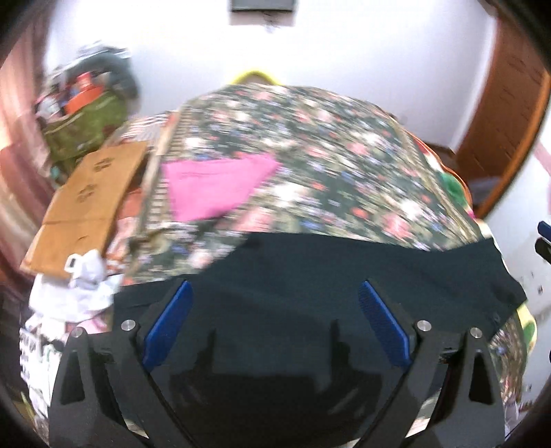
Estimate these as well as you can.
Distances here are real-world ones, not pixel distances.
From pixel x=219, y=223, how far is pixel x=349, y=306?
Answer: 11.0 in
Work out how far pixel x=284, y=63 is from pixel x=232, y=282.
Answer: 56.1 in
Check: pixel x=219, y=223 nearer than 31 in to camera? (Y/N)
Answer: Y
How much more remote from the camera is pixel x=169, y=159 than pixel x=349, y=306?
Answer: 10.4 in
